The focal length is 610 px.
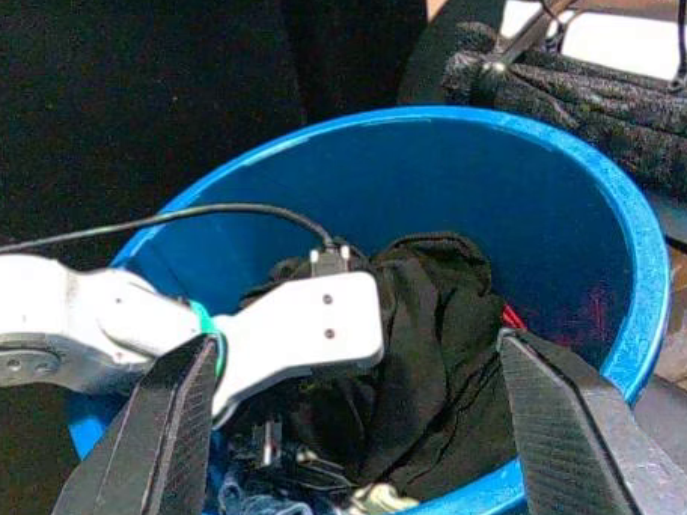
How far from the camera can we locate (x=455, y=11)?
51.6 cm

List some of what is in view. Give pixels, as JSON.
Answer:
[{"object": "tub", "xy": [570, 220]}]

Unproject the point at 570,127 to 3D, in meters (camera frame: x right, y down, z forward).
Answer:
(0.149, -0.086, 0.410)

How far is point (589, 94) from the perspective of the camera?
0.392 m

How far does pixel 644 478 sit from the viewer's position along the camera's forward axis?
73 mm

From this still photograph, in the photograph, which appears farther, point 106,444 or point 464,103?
point 464,103

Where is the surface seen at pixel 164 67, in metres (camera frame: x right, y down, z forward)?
(-0.143, -0.152, 0.476)

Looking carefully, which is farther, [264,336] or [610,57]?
[610,57]

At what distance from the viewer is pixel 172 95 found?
0.489 m

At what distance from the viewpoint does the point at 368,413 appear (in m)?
0.359

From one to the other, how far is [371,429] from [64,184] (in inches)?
12.62

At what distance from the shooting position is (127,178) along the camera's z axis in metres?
0.505

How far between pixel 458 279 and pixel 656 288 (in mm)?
177

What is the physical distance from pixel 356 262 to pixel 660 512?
0.262 metres

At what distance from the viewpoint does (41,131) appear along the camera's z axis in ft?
1.490

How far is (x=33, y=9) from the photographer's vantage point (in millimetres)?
413

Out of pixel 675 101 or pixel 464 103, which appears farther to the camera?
pixel 464 103

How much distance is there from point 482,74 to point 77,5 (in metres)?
0.300
